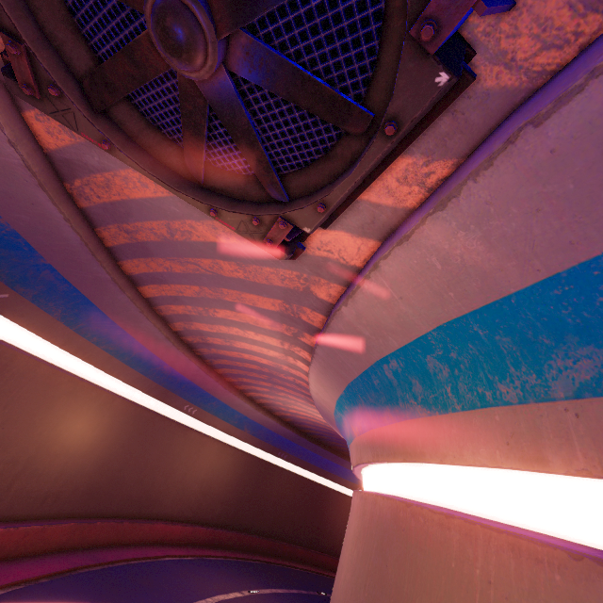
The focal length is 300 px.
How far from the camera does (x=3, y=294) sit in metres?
10.3

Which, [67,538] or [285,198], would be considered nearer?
[285,198]

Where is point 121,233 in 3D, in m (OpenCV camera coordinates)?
(-5.81, -2.20, 9.71)

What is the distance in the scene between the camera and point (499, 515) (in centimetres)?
514

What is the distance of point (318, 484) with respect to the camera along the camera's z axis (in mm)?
36406

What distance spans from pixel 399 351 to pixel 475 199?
148 inches

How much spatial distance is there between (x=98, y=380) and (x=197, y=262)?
11.7 m

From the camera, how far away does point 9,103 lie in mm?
6039

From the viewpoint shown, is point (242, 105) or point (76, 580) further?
point (76, 580)

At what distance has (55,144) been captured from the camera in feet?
22.8

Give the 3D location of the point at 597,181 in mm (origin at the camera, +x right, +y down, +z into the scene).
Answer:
(2950, -1196, 3002)

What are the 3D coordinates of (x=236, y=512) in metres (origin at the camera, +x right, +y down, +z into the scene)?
(-6.24, 20.07, 28.73)

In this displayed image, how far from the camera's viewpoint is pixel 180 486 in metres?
23.9

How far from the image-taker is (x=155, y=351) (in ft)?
56.8

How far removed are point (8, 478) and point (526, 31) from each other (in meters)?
20.9

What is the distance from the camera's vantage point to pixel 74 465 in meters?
16.1

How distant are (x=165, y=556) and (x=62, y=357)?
52.4 feet

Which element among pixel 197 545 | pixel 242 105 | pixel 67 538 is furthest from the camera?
pixel 197 545

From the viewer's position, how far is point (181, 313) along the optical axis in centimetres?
1449

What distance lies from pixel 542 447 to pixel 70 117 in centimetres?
883

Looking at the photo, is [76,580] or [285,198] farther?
[76,580]

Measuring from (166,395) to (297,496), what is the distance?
2241 centimetres

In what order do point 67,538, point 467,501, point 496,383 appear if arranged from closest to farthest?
point 496,383, point 467,501, point 67,538
